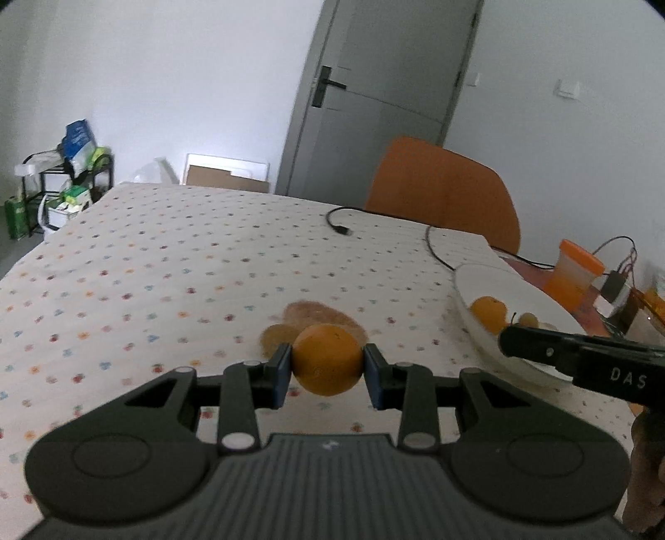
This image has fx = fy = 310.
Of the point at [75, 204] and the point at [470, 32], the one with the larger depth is the point at [470, 32].
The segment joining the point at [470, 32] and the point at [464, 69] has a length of 26.4 centimeters.
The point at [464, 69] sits 134.1 centimeters from the camera.
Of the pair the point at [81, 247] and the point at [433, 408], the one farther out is the point at [81, 247].
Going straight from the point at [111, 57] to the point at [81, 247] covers 164.5 centimeters.
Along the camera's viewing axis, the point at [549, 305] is 33.1 centimeters out.
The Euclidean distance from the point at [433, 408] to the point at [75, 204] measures 161.1 centimeters.
